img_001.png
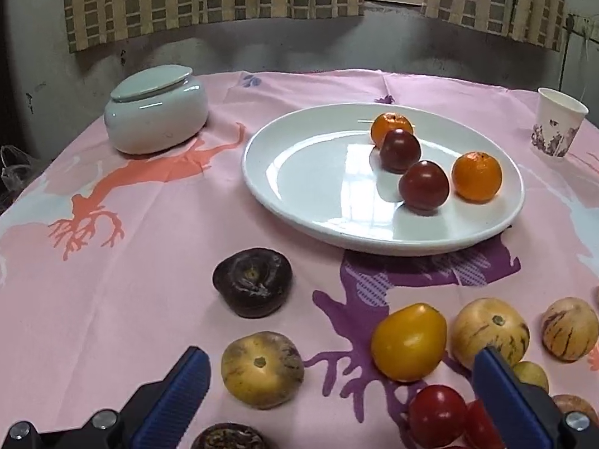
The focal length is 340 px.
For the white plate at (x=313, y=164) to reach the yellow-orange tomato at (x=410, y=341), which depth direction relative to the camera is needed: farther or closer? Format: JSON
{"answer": "closer"}
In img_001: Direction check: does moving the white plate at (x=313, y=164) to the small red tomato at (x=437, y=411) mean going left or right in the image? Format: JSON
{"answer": "right"}
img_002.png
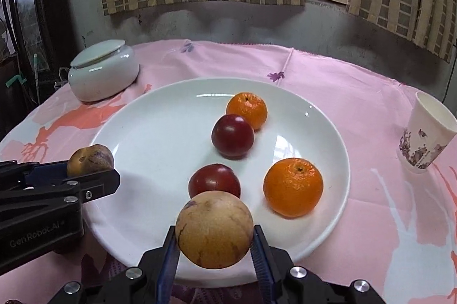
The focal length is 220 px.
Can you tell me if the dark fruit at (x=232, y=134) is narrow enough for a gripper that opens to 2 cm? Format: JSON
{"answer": false}
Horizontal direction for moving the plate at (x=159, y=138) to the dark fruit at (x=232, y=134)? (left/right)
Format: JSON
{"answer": "right"}
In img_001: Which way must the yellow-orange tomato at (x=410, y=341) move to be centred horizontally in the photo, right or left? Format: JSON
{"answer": "left"}
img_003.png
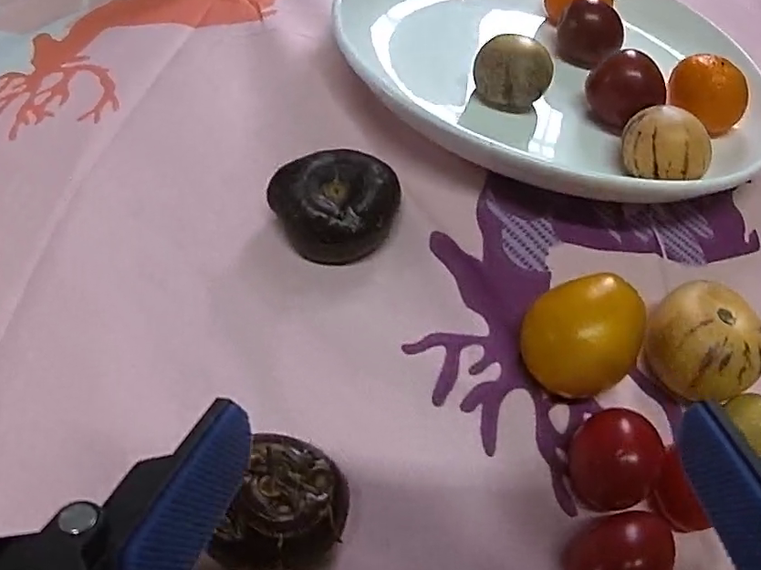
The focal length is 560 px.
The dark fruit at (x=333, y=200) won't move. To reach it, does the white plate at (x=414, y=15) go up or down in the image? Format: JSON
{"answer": "down"}
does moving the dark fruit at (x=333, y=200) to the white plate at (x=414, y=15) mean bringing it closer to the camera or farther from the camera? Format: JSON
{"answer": "farther"}
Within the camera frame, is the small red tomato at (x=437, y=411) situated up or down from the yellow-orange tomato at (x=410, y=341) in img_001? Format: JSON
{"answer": "down"}
